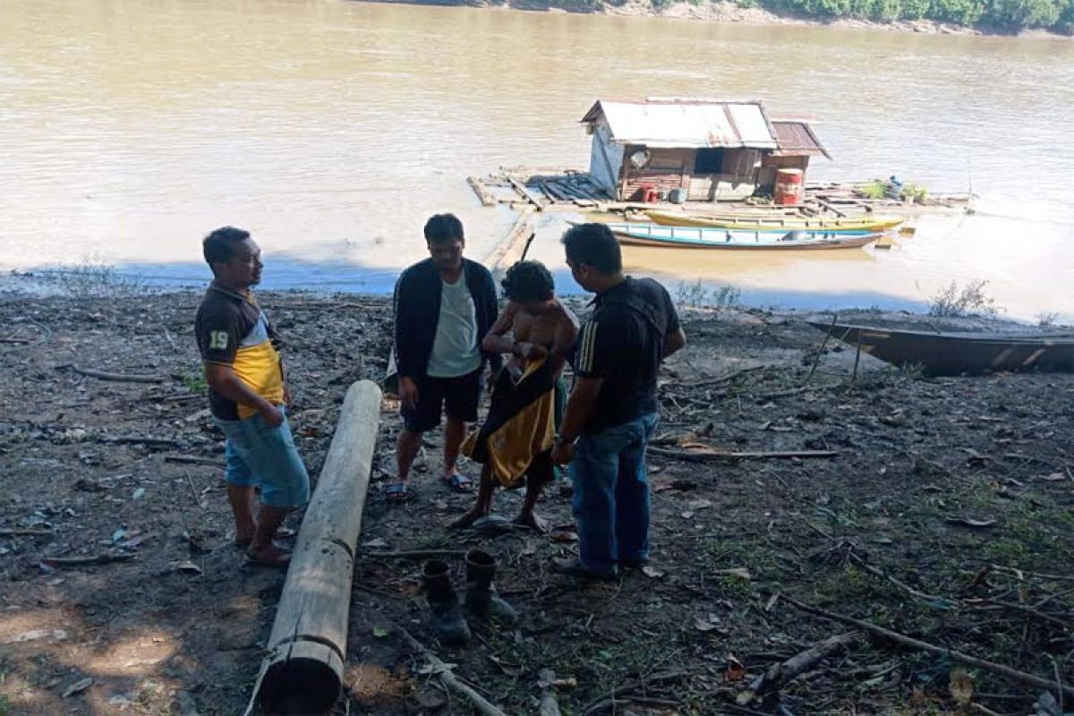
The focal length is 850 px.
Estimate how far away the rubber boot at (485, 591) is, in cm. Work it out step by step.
Opposite edges: (473, 549), (502, 622)
Actual size ≈ 35.4 cm
Apparent size = √((502 - 473)² + (622 - 549)²) = 79 px
Depth = focal length · actual size / apparent size = 850 · 35.4 / 79 = 380.9 cm
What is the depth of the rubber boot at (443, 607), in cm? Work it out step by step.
Opposite edges: (428, 559), (457, 646)
Actual size ≈ 39.5 cm
Apparent size = √((457 - 428)² + (646 - 559)²) = 92 px
Depth = focal length · actual size / apparent size = 850 · 39.5 / 92 = 364.9 cm
